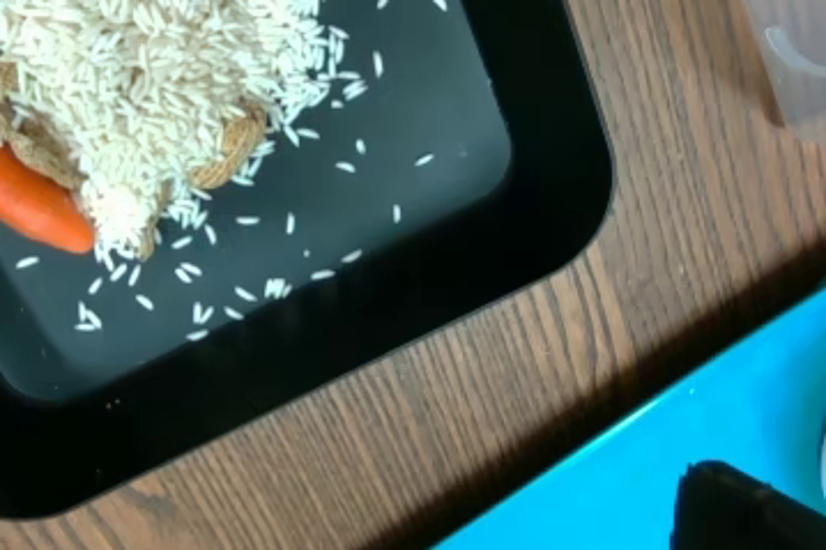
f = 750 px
Say right or left: where is the black tray at (60, 408) relative to the gripper jaws in the photo? left
With a forward move of 10 inches, do the fingertips end up short of where they'd be level with the black tray at (60, 408)? No.
